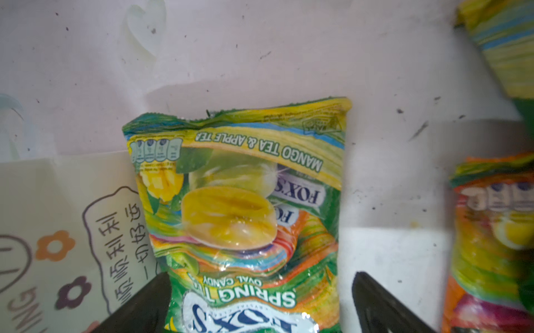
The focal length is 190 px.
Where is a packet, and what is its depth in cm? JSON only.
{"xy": [238, 175], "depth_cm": 9.4}
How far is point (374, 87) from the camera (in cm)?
10.1
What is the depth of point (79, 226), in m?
0.097
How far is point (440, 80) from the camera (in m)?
0.093
